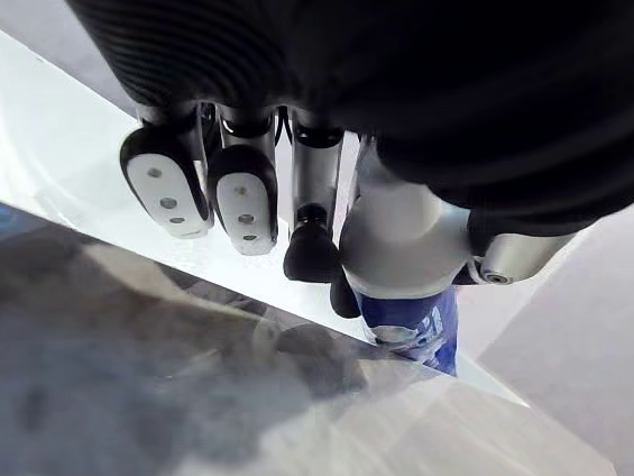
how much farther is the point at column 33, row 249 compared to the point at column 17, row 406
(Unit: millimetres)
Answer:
roughly 46 mm
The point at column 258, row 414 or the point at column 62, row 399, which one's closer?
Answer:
the point at column 62, row 399
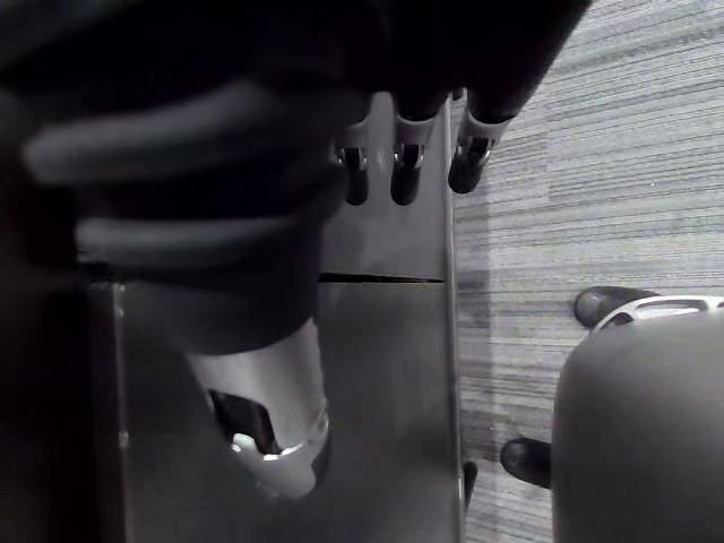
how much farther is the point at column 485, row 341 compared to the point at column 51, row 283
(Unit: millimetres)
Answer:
roughly 522 mm
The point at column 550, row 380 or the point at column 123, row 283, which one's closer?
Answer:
the point at column 123, row 283
